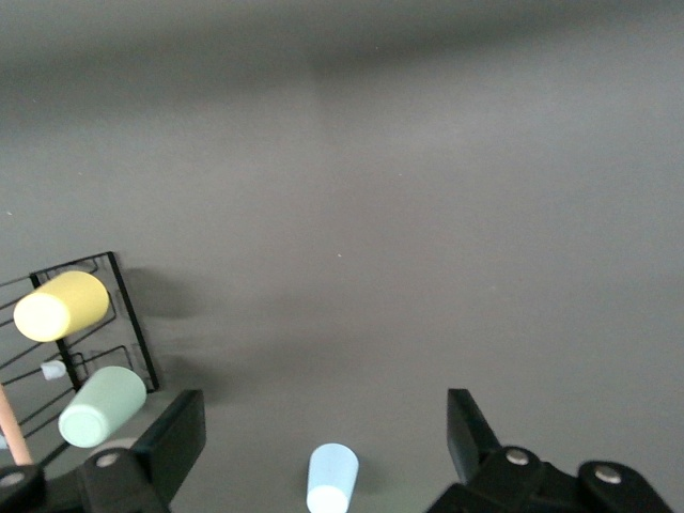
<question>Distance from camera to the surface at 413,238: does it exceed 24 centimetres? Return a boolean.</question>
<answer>True</answer>
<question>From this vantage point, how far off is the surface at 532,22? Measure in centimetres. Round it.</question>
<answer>Roughly 50 centimetres</answer>
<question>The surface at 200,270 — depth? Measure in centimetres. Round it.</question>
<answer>Roughly 60 centimetres</answer>
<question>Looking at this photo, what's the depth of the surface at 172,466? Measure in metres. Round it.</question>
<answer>Roughly 0.12 metres</answer>
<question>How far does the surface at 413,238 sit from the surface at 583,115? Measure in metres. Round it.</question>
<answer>Roughly 0.26 metres</answer>
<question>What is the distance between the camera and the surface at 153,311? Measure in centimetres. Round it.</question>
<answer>Roughly 62 centimetres</answer>
